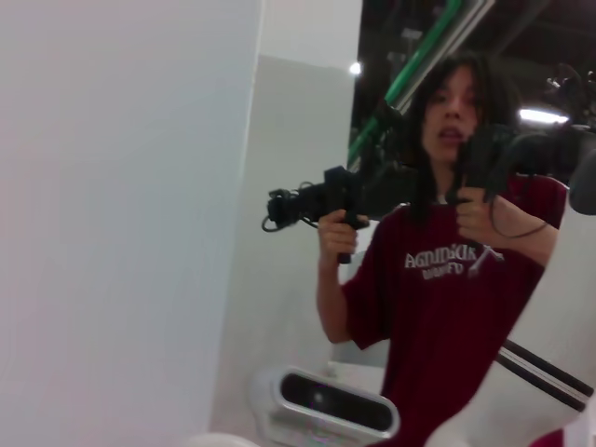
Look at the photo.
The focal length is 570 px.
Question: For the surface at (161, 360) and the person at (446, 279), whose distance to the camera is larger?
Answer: The farther one is the person at (446, 279).

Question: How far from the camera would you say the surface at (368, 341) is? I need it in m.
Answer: It's roughly 1.261 metres from the lens.

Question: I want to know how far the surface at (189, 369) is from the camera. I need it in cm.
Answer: 77.1 centimetres or so.

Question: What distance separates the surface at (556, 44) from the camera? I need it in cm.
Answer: Estimated at 490.2 centimetres.

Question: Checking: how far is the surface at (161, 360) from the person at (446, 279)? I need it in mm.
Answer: 584 millimetres or so.

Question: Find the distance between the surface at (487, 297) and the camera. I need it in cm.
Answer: The depth is 104.2 centimetres.

